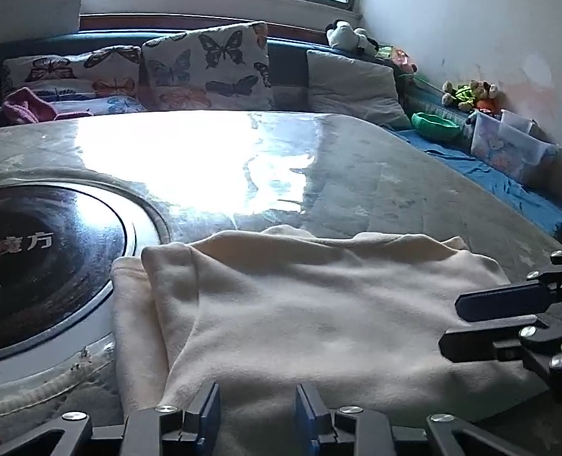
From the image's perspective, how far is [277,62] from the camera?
6.812ft

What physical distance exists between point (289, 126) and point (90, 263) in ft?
1.430

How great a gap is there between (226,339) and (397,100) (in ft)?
7.920

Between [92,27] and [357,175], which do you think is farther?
[92,27]

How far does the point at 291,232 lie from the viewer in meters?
0.308

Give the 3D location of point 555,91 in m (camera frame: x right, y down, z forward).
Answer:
(1.426, -0.767, 1.763)

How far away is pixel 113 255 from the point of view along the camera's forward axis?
0.279m

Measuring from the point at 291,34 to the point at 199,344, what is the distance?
2623mm

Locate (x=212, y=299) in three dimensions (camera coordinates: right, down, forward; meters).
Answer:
(-0.037, 0.038, 0.220)

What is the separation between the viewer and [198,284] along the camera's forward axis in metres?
0.227

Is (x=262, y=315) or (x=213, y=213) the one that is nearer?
(x=262, y=315)

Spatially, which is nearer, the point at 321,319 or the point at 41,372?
the point at 41,372

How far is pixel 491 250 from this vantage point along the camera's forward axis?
391 millimetres

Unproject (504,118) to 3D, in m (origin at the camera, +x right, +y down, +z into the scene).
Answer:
(1.123, -0.586, 1.853)

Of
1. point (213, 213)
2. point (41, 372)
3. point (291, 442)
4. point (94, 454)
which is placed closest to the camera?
point (94, 454)

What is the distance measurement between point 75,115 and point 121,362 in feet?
4.496

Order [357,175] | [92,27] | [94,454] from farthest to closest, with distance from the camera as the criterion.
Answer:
[92,27]
[357,175]
[94,454]

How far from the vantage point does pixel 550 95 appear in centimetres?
180.0

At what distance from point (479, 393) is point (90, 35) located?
6.407ft

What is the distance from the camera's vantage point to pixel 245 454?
0.145 m

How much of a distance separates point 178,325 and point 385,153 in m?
0.481

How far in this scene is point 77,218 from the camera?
1.028 ft

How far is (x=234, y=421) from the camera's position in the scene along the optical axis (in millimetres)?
151
